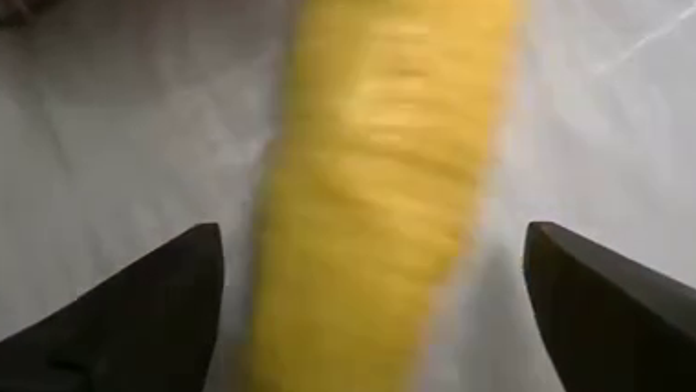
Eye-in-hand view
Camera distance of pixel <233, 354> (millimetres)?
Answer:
114 millimetres
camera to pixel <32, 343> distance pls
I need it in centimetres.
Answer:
6.3 centimetres
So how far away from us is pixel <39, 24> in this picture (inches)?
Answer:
4.8 inches
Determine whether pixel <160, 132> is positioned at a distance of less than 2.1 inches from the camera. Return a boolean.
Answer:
false
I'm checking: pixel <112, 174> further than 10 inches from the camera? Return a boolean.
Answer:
false
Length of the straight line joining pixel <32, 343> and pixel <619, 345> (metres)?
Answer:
0.072 metres
